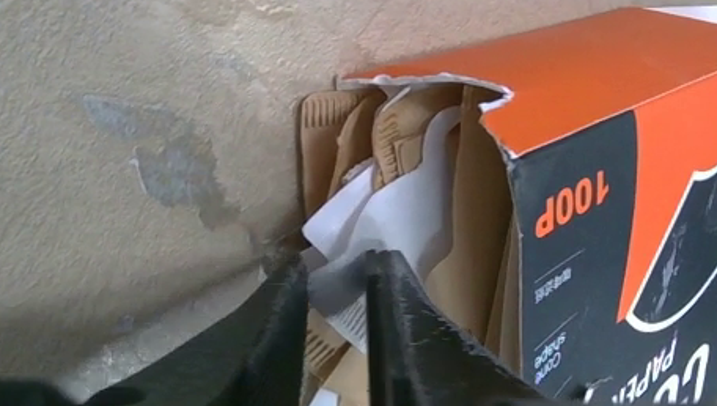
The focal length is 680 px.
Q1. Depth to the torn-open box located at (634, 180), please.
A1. About 14.7 centimetres.

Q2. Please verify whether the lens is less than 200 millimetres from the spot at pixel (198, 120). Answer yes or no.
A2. Yes.

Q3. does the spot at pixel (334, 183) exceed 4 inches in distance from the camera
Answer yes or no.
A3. Yes.

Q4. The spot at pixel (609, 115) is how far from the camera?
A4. About 13.3 centimetres.

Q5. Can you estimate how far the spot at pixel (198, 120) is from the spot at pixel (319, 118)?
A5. About 2.9 centimetres.

